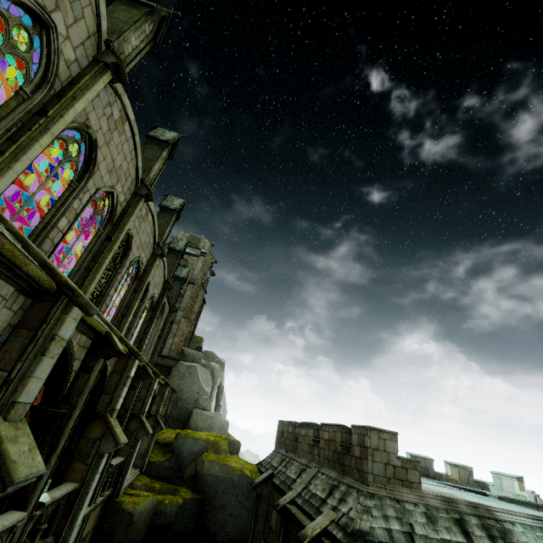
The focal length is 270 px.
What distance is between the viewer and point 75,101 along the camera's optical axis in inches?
309

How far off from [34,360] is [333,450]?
509 inches

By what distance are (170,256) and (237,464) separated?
17.9m

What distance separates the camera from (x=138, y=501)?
43.9 feet

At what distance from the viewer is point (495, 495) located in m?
19.7

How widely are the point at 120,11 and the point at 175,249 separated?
58.9 feet

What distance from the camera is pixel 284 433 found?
20828 mm

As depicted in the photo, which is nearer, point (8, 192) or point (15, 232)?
point (15, 232)

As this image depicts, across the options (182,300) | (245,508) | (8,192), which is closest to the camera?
(245,508)

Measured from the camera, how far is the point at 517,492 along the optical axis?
71.1 ft

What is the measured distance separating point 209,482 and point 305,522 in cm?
1100

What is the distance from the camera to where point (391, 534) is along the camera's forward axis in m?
8.56

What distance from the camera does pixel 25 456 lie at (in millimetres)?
4312

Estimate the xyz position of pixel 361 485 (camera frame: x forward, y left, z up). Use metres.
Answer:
(10.07, -3.35, -7.95)

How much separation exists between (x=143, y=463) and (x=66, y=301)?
18.7m

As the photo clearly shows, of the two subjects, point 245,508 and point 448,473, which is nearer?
point 245,508

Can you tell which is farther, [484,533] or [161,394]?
[161,394]

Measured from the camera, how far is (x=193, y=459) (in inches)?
800

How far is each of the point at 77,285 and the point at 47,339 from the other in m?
7.42

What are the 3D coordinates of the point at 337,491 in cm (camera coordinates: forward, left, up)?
(1087, -263, -881)

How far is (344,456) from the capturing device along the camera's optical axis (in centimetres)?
1189

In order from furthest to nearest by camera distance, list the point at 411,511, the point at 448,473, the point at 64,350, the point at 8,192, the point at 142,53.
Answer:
the point at 448,473
the point at 8,192
the point at 142,53
the point at 411,511
the point at 64,350

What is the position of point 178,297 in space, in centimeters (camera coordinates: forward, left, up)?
(3100, 1061, -295)
